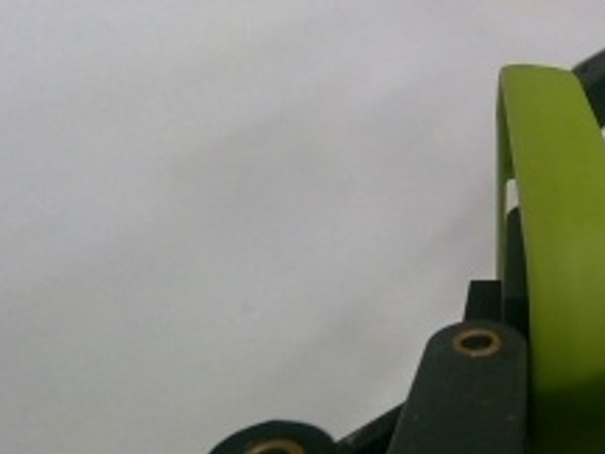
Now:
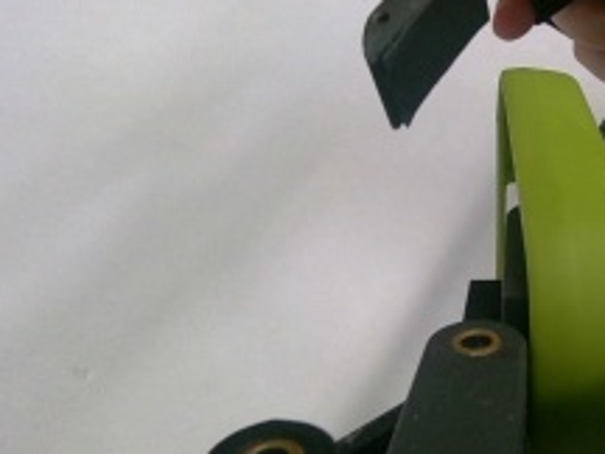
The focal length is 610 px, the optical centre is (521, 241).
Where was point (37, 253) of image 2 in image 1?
[230, 197]
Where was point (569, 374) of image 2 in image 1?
moved
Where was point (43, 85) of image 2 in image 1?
[256, 53]
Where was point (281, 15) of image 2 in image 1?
[456, 24]
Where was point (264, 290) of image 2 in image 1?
[406, 271]
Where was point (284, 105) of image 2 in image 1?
[447, 105]
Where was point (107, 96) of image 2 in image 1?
[304, 72]
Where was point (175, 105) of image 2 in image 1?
[356, 89]
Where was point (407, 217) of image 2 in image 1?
hidden
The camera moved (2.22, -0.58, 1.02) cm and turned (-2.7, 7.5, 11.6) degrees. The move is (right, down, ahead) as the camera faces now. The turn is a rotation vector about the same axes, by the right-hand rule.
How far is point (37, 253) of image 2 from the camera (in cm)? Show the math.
Match in image 1: (230, 197)
Lens distortion: small
With the camera's turn undone = (230, 197) rotated by (2.7, -7.5, -11.6) degrees = (118, 236)
Disparity in x = 118 - 37 = 81 px
Pixels from centre = 118 - 521 = -403 px
Depth = (focal length * move right - pixels from centre * move ahead) / disparity = (610 * 2.22 - (-403) * 1.02) / 81 = (1354.2 - (-411.06)) / 81 = 1765.26 / 81 = 21.8 cm
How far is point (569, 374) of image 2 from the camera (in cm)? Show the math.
Match in image 1: it moved, so can't triangulate
Estimated depth ≈ 7.3 cm
